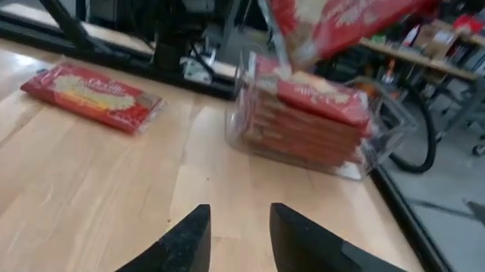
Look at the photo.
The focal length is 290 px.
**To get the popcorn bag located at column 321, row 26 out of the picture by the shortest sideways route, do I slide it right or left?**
Right.

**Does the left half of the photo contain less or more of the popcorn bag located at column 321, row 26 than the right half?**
Less.

